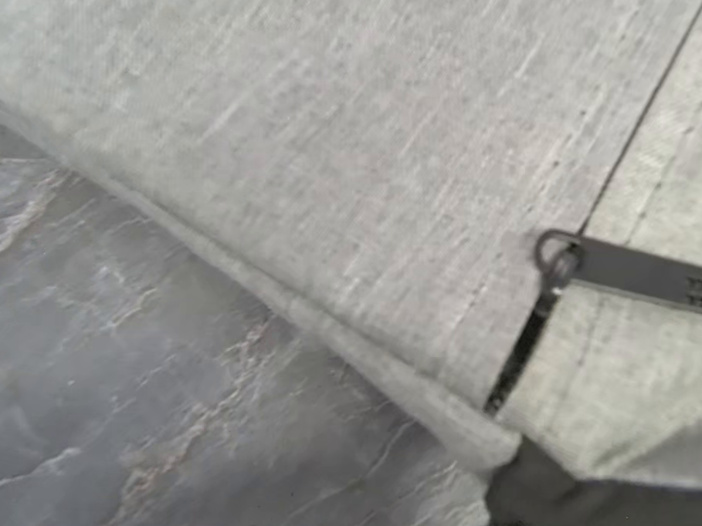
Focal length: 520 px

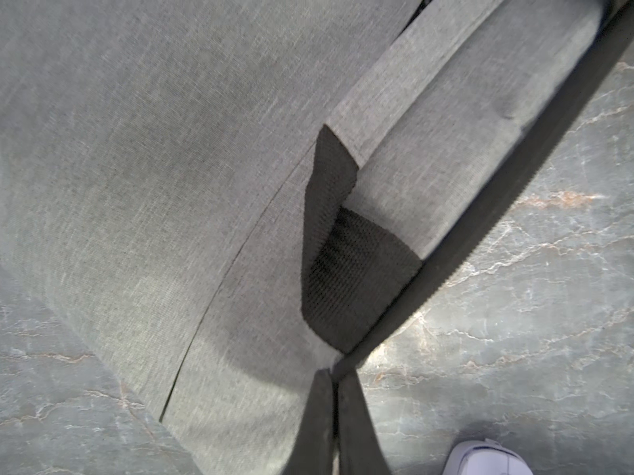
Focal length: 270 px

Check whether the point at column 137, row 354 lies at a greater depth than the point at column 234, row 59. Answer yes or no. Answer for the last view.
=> Yes
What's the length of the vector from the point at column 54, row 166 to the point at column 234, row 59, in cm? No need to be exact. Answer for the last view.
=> About 11cm
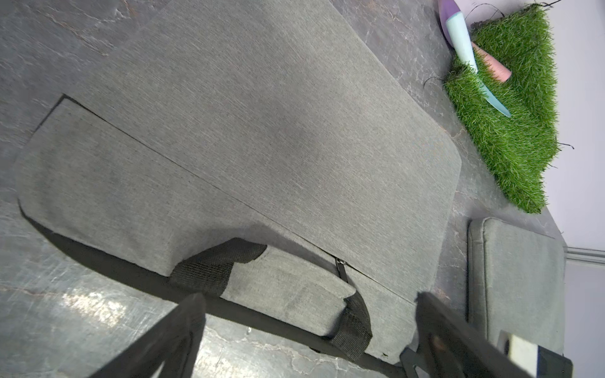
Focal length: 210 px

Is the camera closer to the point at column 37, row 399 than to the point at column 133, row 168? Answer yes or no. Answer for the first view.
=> No
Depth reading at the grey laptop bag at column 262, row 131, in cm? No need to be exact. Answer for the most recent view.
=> About 20cm
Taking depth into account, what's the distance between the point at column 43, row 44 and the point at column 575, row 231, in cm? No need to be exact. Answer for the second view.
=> About 33cm
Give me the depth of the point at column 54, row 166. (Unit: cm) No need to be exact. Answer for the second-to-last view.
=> About 14cm
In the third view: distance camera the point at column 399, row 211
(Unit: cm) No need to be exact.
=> About 28cm
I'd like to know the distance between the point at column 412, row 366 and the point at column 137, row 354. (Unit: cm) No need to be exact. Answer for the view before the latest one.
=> About 18cm
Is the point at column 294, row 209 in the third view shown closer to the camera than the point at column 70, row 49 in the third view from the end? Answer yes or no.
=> No
